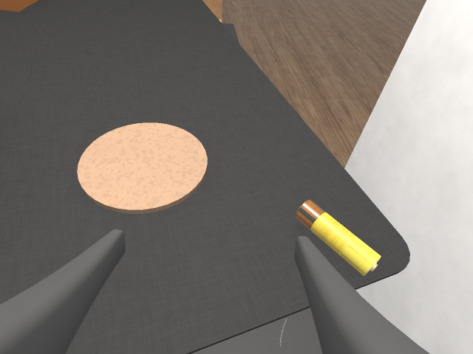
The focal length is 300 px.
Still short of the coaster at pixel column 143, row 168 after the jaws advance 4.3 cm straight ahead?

Yes

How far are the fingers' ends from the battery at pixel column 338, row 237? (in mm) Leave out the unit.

72

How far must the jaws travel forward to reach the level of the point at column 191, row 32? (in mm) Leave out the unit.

278

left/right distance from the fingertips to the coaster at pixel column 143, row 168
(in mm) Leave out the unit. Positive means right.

-50

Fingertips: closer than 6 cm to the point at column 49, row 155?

No

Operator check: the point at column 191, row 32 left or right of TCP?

left

